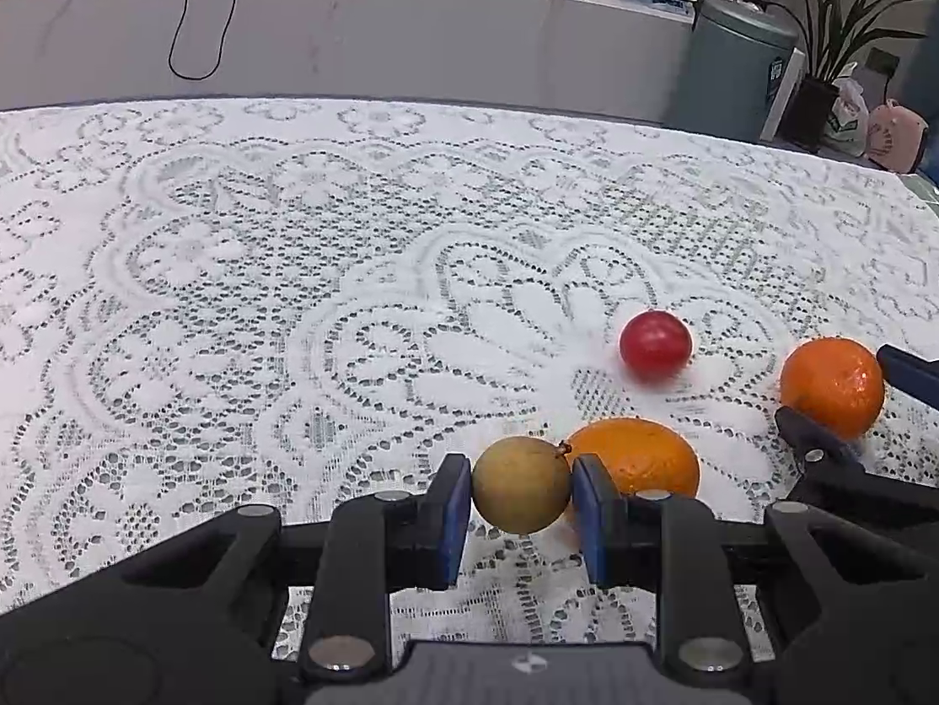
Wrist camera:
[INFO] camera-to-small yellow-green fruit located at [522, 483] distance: 0.142 metres
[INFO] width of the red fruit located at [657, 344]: 0.032 metres
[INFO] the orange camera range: 0.187 metres
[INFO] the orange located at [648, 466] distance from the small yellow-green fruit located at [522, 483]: 0.060 metres
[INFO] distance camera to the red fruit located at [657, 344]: 0.253 metres
